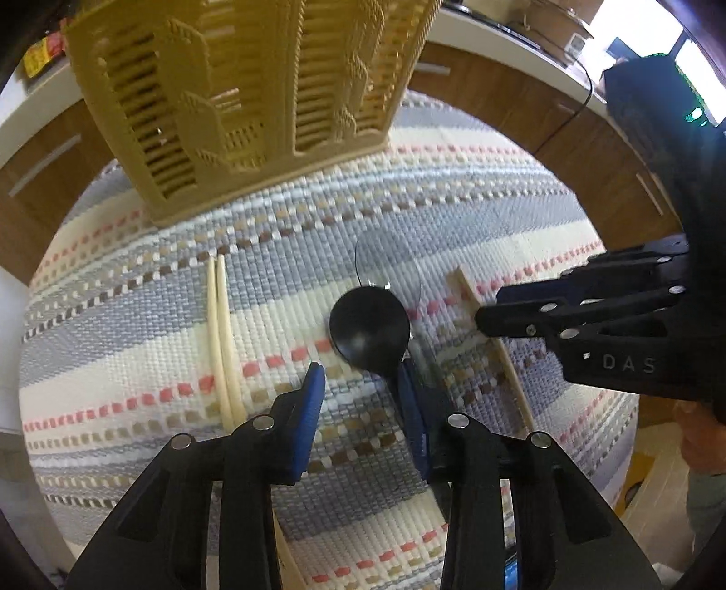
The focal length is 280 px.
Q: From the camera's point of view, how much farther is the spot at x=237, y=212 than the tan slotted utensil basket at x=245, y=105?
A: ~5.2 cm
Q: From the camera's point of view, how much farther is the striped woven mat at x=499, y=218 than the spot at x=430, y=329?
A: ~4.3 cm
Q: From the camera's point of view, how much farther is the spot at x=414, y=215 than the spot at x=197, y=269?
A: ~3.9 cm
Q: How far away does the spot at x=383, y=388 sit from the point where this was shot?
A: ~13.5 cm
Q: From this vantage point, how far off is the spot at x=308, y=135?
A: ~14.3 cm
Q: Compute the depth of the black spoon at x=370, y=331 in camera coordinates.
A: ~13.3 cm
